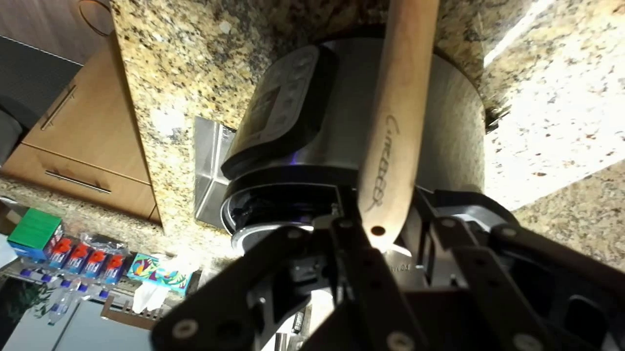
<question>is the worktop at 164,146 closer than 1.3 feet to the camera</question>
<answer>no</answer>
<question>depth check: point 2,151 beyond point 11,43?</question>
<answer>yes</answer>
<question>Check: point 541,331 nearer than 0.2 feet to camera?</question>
<answer>no</answer>
<question>Find the distance between point 10,137 and the camera. Give it in feet.</question>
<answer>approx. 8.3 feet</answer>
<question>What is the depth value of point 31,28 in feet?</question>
<answer>approx. 5.7 feet</answer>
